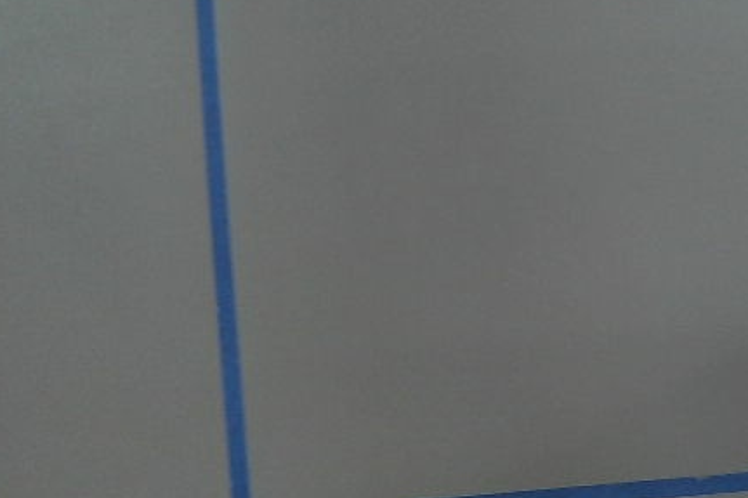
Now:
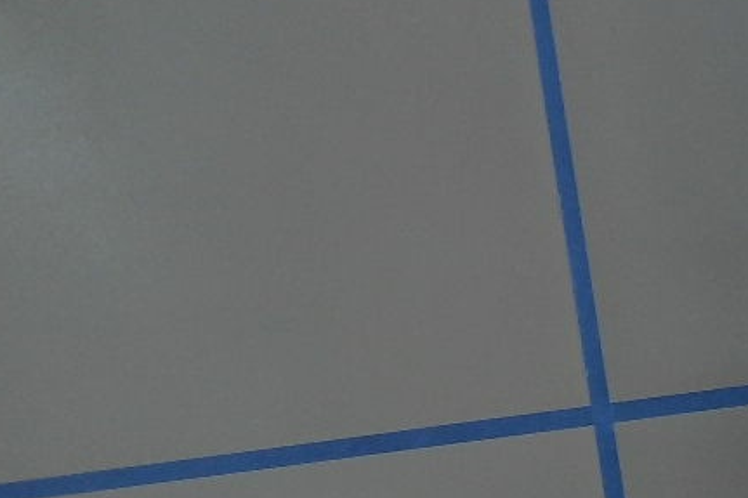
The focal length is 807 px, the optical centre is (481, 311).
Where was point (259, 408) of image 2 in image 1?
out of view
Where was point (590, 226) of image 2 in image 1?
[246, 338]
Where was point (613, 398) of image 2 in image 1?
out of view
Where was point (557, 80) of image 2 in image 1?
[226, 194]
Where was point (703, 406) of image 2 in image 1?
out of view
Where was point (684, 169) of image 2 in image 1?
[341, 287]
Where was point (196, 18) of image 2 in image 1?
out of view
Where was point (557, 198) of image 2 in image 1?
[216, 309]
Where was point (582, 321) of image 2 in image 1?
[230, 432]
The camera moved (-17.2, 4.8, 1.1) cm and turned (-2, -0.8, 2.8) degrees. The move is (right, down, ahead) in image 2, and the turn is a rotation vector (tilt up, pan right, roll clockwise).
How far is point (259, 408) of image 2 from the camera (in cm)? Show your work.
In image 1: out of view, so can't triangulate
Estimated depth ≈ 41.0 cm
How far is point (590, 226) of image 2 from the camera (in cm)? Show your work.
In image 1: (246, 338)
Lens distortion: small
With the camera's turn undone = (246, 338) rotated by (2, 0.8, -2.8) degrees = (259, 321)
Shift in x = 259 − 590 = -331 px
Pixels from centre = 259 − 481 = -222 px
Depth = (focal length × move right − pixels from centre × move ahead) ÷ shift = (807 × (-17.2) − (-222) × 1.1) ÷ (-331) = (-13880.4 − (-244.2)) ÷ (-331) = -13636.2 ÷ (-331) = 41.2 cm
